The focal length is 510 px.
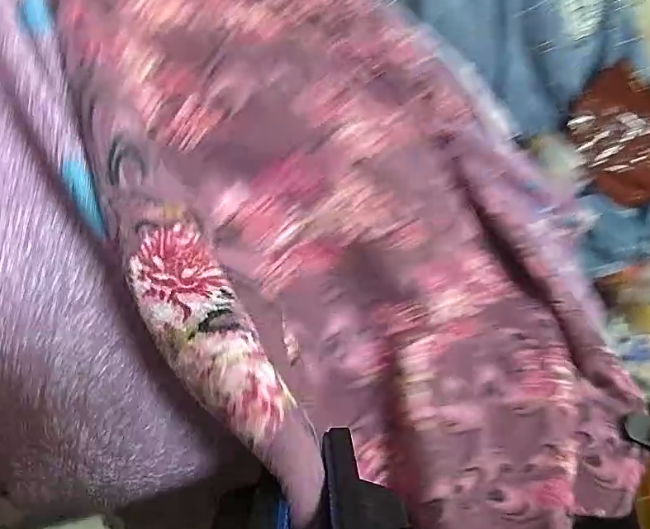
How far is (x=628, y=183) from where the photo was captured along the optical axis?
35.91 inches

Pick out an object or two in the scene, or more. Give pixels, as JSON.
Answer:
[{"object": "floral garment", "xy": [301, 179]}]

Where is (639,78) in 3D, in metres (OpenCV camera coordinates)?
(0.679, -0.416, 0.900)

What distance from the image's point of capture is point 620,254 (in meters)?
0.939

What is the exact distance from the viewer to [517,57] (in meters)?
0.696

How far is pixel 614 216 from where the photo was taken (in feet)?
3.127

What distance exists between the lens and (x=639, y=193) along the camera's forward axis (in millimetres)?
904

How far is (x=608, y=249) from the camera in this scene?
941 mm

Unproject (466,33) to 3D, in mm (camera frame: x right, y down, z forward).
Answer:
(193, -318, 629)

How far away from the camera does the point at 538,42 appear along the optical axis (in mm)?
695

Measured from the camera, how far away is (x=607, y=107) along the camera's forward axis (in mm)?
914
